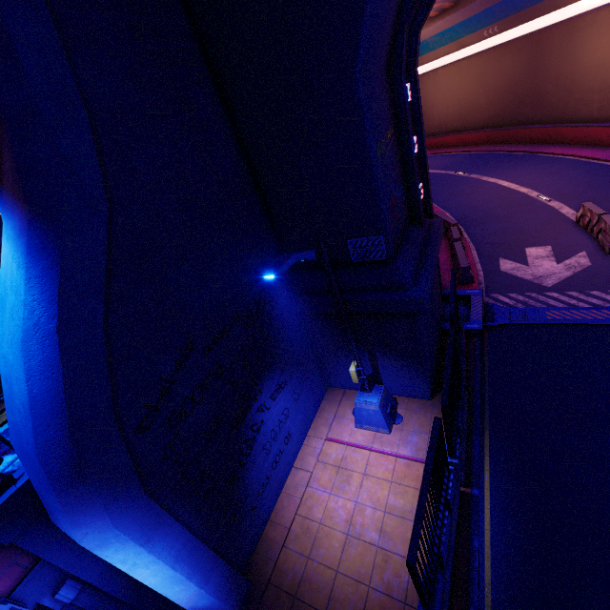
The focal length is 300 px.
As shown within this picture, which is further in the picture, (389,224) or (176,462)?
(389,224)

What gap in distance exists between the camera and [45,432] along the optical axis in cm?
383

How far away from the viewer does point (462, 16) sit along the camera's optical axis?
25.3 m

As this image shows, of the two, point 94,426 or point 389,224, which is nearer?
point 94,426

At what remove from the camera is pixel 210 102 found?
6371mm

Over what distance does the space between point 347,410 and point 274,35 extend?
946 centimetres

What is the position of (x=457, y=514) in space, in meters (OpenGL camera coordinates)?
(3.20, -4.41, -6.43)

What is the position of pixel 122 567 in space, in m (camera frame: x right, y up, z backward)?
(-2.80, -4.02, -4.67)

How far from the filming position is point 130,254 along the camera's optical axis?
4.89 metres

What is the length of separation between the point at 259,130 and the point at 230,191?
1.49 m

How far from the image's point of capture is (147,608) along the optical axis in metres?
6.66

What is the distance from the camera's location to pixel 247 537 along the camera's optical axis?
7.09 m

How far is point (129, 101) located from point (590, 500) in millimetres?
11399

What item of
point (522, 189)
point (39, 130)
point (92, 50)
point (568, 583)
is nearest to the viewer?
point (39, 130)

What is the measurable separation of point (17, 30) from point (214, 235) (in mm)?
3657

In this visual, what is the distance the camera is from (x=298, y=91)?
19.6 ft

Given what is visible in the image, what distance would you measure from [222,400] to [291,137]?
5834 mm

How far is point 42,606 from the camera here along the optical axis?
5.82 m

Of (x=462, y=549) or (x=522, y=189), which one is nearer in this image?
(x=462, y=549)

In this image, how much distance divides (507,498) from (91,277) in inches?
356

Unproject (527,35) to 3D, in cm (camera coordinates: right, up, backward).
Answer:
(1709, 2068, -2342)

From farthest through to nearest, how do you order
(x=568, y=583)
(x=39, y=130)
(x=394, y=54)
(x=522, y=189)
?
1. (x=522, y=189)
2. (x=394, y=54)
3. (x=568, y=583)
4. (x=39, y=130)

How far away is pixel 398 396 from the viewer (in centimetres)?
954
